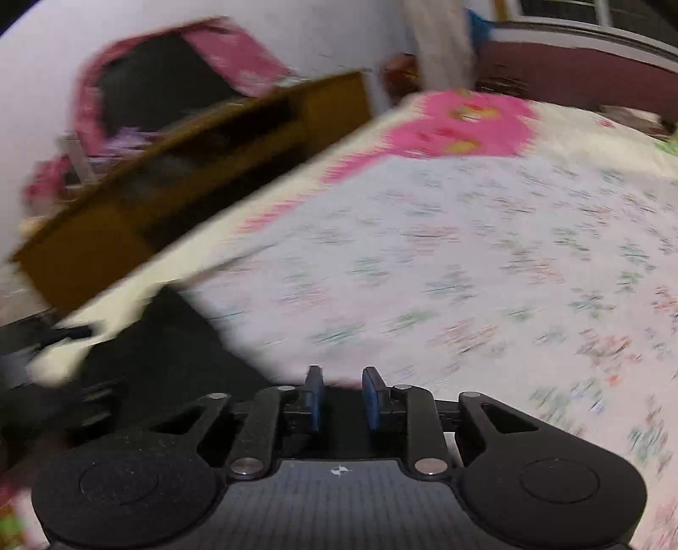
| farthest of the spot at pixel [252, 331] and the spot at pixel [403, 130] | The spot at pixel [403, 130]. |
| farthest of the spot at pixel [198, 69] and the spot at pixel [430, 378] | The spot at pixel [198, 69]. |
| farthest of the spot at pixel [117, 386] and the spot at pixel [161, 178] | The spot at pixel [161, 178]. |
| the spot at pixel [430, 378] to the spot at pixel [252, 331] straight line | 166 mm. |
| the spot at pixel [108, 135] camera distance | 732 mm. |
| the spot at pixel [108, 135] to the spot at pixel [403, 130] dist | 927 mm. |
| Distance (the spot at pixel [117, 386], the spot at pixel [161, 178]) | 685 mm. |
